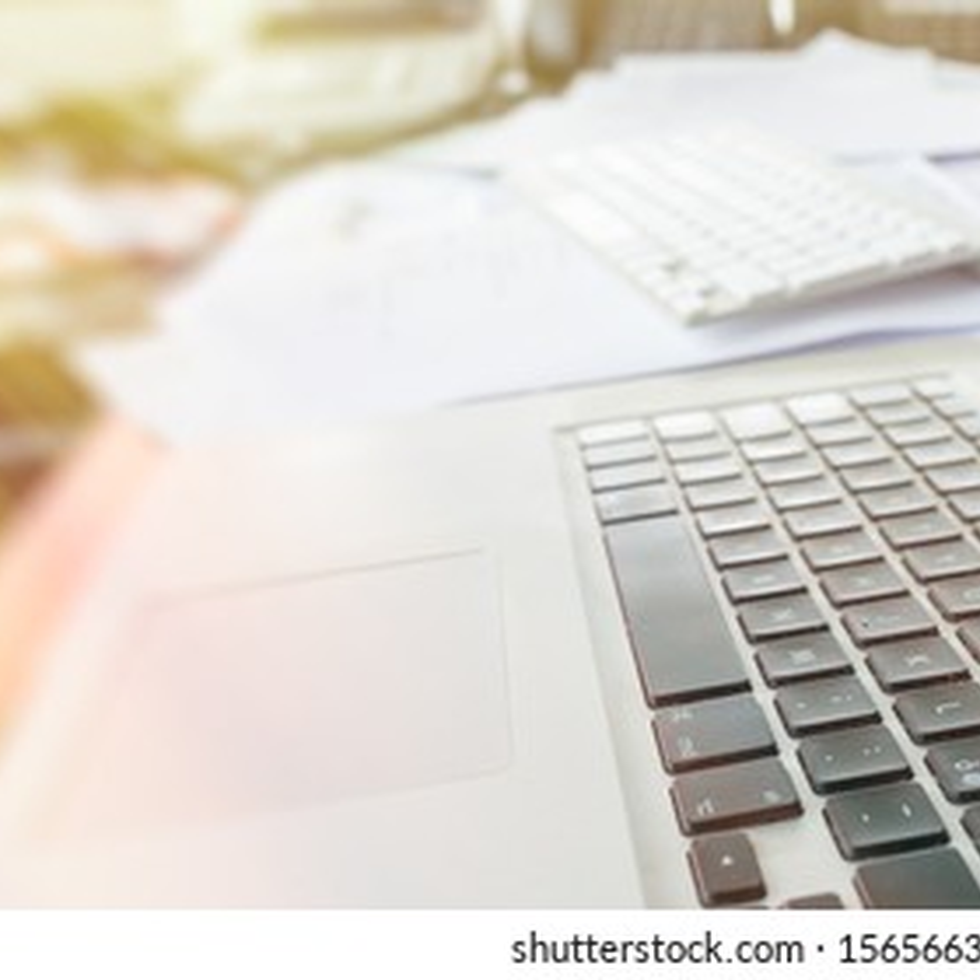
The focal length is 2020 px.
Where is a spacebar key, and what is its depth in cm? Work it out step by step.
Location: (673, 614)
Endpoints: (638, 523), (705, 694)
Size in the image = √((705 - 638)² + (694 - 523)²) = 184 px
Real size ≈ 4.5 cm
Distance = focal length · real size / size in the image = 2020 · 4.5 / 184 = 49.4 cm
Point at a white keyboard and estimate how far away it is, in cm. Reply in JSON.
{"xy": [743, 222], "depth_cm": 80.1}
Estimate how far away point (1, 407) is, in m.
1.076
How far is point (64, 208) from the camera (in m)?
1.083
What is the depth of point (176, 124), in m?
1.118
